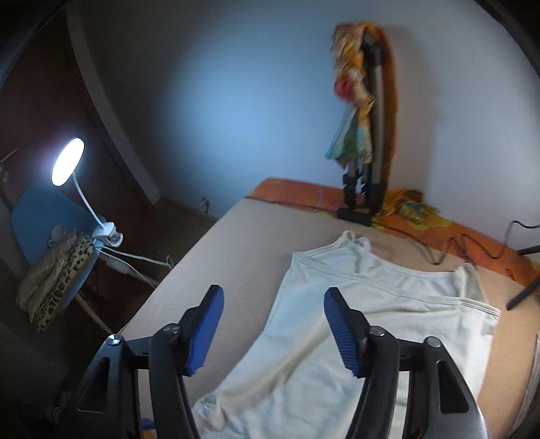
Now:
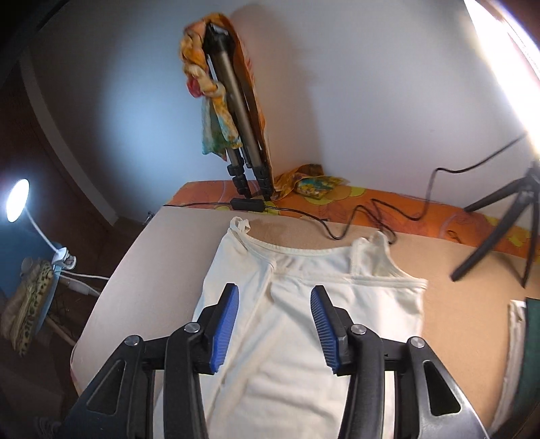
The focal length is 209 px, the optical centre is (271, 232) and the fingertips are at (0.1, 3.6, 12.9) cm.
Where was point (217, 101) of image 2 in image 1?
[363, 112]
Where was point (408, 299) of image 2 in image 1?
[490, 323]
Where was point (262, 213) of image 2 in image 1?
[368, 228]
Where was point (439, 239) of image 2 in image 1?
[502, 275]
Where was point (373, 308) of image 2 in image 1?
[468, 328]
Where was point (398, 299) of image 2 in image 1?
[484, 323]
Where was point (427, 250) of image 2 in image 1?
[496, 283]
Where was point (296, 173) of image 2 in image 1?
[402, 196]
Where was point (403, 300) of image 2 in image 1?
[487, 324]
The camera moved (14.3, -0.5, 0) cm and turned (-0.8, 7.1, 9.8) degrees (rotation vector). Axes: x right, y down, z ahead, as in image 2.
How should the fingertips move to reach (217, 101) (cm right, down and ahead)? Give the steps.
In image 1: (363, 112)
Lens distortion: too large to triangulate
Depth by eye: about 24.2 cm
Right of the camera: about -7.5 cm
Down from the camera: about -18.1 cm
From the fingertips = (right, down, depth) - fingertips = (-7.5, -18.1, 24.2) - (0.1, 3.6, 12.9) = (-7.6, -21.7, 11.3) cm
Between the fingers? no
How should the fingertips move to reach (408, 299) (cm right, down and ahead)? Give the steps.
In image 1: (490, 323)
Lens distortion: too large to triangulate
Depth by eye: about 18.8 cm
Right of the camera: about 15.4 cm
Down from the camera: about 7.6 cm
From the fingertips = (right, down, depth) - fingertips = (15.4, 7.6, 18.8) - (0.1, 3.6, 12.9) = (15.3, 4.0, 5.9) cm
Between the fingers? no
